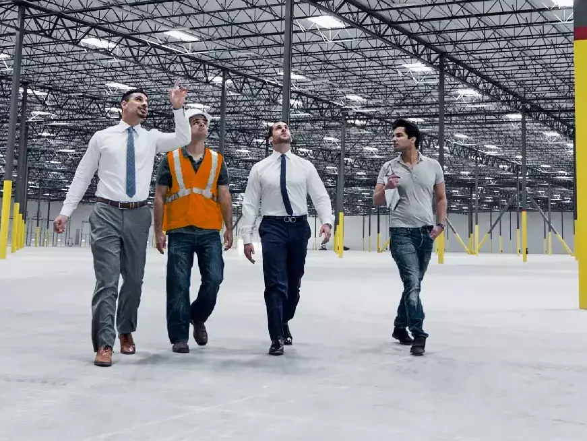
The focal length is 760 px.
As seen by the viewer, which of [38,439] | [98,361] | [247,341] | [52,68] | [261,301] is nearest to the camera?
[38,439]

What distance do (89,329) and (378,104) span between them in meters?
35.2

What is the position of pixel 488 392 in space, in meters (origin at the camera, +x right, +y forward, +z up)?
(1.07, 4.14, -0.94)

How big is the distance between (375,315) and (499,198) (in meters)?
73.5

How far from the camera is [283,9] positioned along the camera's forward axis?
2618cm

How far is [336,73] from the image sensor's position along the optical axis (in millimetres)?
34948

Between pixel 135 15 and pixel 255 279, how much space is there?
55.0 ft

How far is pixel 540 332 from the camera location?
6.95 metres

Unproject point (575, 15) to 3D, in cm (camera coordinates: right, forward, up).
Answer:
(361, 973, 264)

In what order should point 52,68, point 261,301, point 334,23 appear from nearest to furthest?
point 261,301 → point 334,23 → point 52,68

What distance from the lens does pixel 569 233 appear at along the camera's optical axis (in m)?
76.4

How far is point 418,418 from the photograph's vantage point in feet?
11.5

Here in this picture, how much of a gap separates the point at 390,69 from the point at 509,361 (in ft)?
98.2

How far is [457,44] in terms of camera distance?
3007 cm

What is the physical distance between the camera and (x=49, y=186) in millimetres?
75492

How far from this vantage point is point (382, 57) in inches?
1251

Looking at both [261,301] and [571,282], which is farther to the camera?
[571,282]

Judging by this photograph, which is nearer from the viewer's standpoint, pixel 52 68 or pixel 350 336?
pixel 350 336

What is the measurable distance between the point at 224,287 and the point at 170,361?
7.12 metres

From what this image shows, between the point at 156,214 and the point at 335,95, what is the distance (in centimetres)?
3458

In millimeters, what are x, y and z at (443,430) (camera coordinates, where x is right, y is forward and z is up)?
(651, 3285, -912)

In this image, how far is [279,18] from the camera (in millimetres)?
25759

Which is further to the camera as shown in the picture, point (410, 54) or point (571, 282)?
point (410, 54)
